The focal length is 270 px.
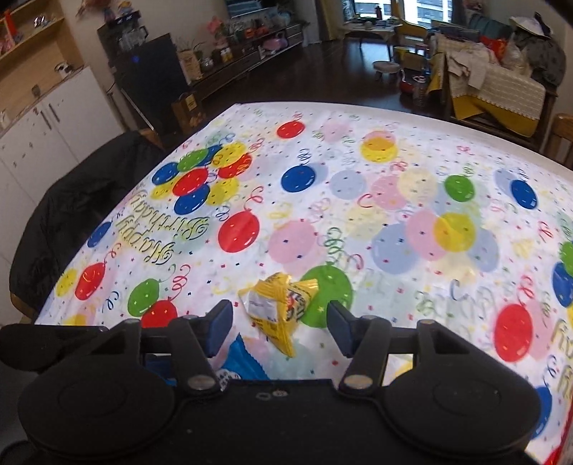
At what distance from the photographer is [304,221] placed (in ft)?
0.807

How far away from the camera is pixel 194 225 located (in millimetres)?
271

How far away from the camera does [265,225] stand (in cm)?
25.3

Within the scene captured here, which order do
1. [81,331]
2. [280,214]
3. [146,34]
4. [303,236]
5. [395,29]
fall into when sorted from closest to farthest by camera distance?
[81,331] < [303,236] < [280,214] < [146,34] < [395,29]

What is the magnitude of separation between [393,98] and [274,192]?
2.180 metres

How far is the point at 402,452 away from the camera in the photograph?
0.034 meters

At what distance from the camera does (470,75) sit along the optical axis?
1.026m

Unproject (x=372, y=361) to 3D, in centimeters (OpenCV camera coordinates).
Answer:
(2.5, 3.2, 6.6)

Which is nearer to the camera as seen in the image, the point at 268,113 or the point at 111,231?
the point at 111,231

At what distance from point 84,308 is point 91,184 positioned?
291 millimetres

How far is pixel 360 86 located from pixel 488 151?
2.295 m

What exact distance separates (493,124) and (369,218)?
1.834 metres

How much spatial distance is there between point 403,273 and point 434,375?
0.154 metres

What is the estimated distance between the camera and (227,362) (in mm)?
153

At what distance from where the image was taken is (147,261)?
25.4 cm

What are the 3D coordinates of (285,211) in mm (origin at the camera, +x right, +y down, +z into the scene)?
(4, -31, 258)

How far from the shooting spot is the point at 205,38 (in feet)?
7.033

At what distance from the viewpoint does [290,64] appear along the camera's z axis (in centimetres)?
275.5

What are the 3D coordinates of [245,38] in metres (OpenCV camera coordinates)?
(-0.418, -2.371, 2.385)

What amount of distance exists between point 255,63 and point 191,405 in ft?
10.723

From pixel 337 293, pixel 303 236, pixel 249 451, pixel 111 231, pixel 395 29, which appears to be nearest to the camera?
pixel 249 451

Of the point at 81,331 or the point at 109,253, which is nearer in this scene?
the point at 81,331

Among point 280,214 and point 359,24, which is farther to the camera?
point 359,24
